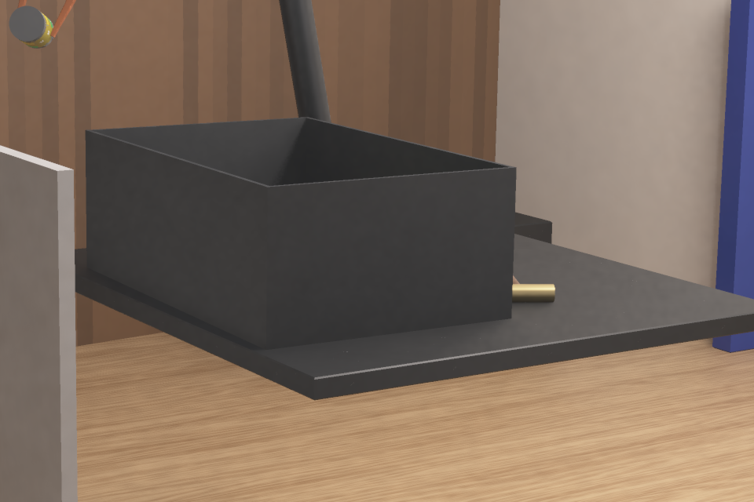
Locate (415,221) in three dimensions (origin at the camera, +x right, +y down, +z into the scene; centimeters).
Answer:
(5.4, -4.1, 267.0)

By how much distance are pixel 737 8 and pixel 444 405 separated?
1469 millimetres

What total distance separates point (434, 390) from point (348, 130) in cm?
223.0

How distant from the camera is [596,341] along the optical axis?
8.844ft

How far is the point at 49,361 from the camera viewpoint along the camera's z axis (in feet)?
7.41

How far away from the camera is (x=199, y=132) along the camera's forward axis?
3.14m

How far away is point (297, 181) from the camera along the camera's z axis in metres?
3.25

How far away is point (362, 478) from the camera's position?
4.50m

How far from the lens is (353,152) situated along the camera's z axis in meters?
3.12

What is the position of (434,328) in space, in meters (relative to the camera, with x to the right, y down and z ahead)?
(0.081, 0.108, 2.719)

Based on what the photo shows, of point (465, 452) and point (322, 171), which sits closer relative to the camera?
point (322, 171)

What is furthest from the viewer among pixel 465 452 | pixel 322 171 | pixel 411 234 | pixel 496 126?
pixel 496 126

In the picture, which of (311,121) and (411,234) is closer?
(411,234)

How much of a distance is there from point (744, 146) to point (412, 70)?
121.1 cm

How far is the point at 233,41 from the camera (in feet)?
19.17

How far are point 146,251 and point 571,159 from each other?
3.60 meters

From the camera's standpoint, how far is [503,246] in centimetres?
275.6

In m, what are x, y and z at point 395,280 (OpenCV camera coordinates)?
(0.025, 0.041, 2.670)

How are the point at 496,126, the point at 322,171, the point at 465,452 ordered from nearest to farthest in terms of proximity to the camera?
the point at 322,171 → the point at 465,452 → the point at 496,126

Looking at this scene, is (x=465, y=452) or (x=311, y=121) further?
(x=465, y=452)

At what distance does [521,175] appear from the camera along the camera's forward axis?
21.402 feet

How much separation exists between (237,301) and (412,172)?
17.71 inches

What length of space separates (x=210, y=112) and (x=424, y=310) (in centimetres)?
321.7
